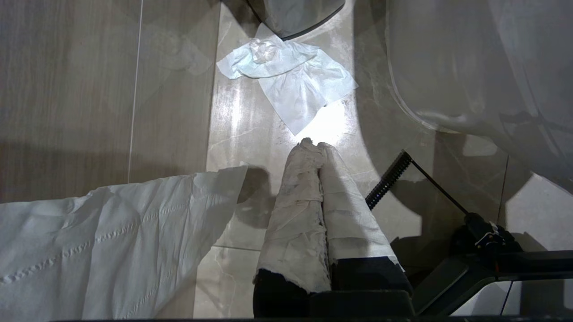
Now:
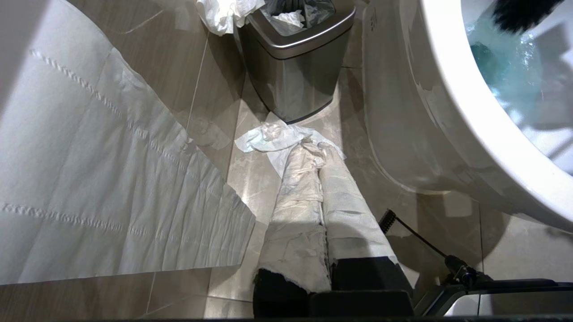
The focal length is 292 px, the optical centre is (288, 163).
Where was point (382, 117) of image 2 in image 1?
[413, 35]
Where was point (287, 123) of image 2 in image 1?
[284, 39]
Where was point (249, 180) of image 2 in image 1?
[238, 115]
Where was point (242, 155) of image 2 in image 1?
[228, 82]
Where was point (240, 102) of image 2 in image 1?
[220, 7]
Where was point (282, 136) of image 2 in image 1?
[278, 58]
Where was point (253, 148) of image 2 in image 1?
[241, 74]
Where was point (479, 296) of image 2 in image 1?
[510, 283]
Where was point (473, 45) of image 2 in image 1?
out of view
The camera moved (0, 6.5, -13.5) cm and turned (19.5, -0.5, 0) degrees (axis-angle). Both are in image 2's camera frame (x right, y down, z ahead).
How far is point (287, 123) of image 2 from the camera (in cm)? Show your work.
Same point in image 1: (284, 39)
Lens distortion: small
With the camera's turn undone = (284, 39) rotated by (-19.5, 0.5, 0) degrees = (287, 145)
Parallax in y = 145 - 123 = 22 px
Pixels from centre = 145 - 163 = -18 px
Depth = (focal length * move down - pixels from centre * move ahead) / parallax = (292 * 6.5 - (-18) * (-13.5)) / 22 = (1898 - 243) / 22 = 1655 / 22 = 75.2 cm
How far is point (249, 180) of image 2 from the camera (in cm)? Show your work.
Same point in image 1: (238, 115)
Lens distortion: small
With the camera's turn undone = (238, 115) rotated by (-19.5, 0.5, 0) degrees = (241, 215)
Parallax in y = 215 - 180 = 35 px
Pixels from centre = 215 - 163 = 52 px
Depth = (focal length * move down - pixels from centre * move ahead) / parallax = (292 * 6.5 - 52 * (-13.5)) / 35 = (1898 - (-702)) / 35 = 2600 / 35 = 74.3 cm
